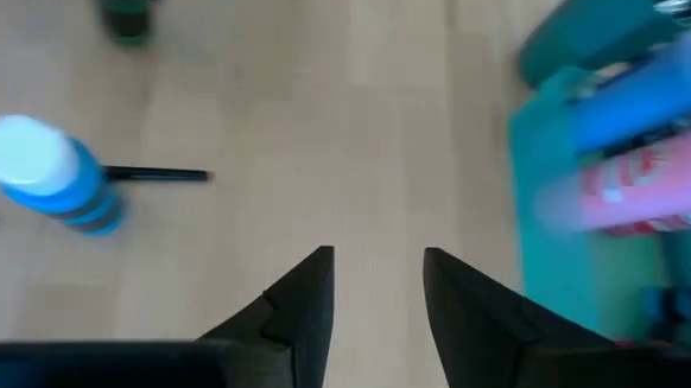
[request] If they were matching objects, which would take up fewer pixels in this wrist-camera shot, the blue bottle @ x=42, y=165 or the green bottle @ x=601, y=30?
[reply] The green bottle.
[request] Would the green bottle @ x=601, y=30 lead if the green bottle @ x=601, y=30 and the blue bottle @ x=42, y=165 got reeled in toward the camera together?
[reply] No.
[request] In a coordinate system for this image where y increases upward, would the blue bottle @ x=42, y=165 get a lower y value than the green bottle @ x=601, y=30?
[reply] Yes.
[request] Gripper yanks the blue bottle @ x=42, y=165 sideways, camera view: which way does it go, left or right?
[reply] Right.
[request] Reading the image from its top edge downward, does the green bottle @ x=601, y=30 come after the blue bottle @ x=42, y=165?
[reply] No.
